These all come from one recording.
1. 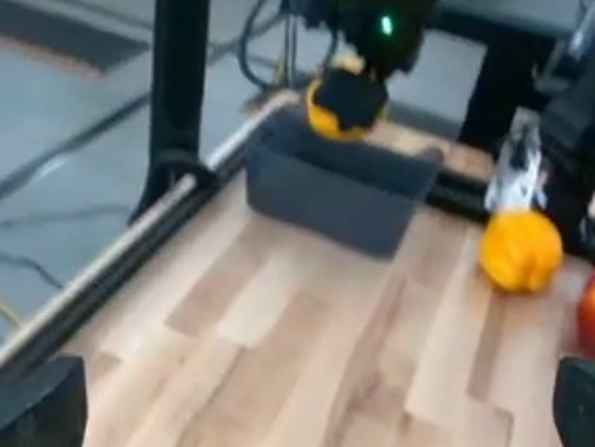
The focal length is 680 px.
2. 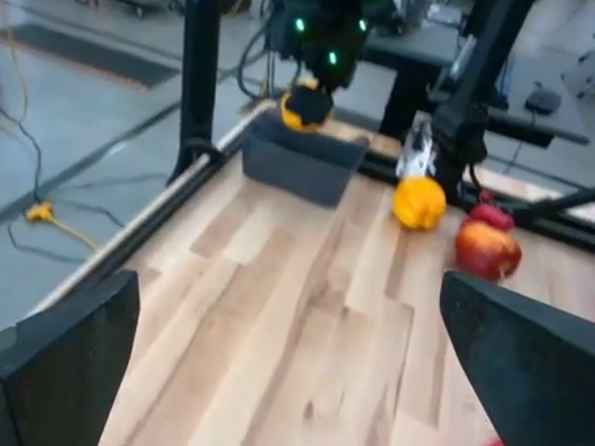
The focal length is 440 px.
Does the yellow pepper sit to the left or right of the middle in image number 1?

right

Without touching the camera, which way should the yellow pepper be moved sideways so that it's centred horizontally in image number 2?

left

